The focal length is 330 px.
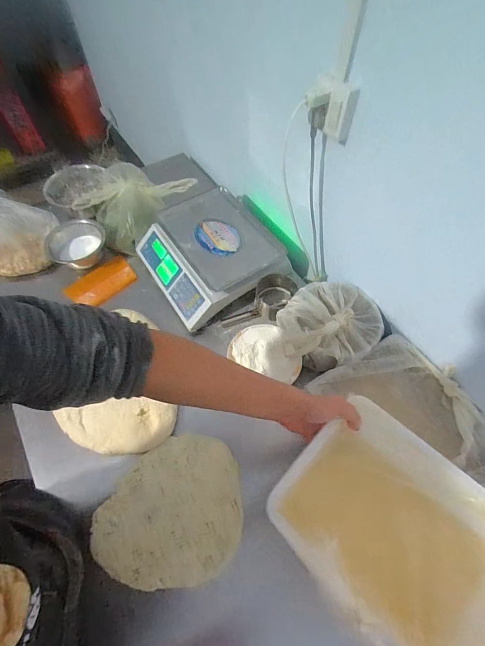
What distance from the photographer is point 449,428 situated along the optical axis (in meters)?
0.637

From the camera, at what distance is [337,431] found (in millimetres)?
504

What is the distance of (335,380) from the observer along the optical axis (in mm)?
689

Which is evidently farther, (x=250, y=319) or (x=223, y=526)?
(x=250, y=319)

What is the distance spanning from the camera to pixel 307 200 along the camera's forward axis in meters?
0.801

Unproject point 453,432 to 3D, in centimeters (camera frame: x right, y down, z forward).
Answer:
(41.0, 21.3, 63.3)

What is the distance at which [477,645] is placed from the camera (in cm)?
37.4

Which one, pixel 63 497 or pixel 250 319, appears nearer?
pixel 63 497

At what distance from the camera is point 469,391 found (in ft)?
2.115

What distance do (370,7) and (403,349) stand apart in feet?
1.903

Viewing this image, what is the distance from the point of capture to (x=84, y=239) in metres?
0.986

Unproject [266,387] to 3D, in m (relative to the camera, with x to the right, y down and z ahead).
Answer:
(0.037, 0.098, 0.491)

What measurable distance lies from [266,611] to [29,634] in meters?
0.547

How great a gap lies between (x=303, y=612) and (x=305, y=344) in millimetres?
569

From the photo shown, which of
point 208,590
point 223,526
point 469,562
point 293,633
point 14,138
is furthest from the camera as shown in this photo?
point 14,138

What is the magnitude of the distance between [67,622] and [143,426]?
1.040ft

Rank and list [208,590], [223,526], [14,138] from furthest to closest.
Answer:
1. [14,138]
2. [208,590]
3. [223,526]

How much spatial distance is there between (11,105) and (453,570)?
2.751 meters

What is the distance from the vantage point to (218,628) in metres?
0.712

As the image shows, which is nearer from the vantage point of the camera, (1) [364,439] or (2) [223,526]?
(1) [364,439]

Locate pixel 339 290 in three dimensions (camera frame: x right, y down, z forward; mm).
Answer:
(230, -76, 772)

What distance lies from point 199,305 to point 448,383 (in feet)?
1.883

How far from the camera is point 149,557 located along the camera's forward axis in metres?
0.590
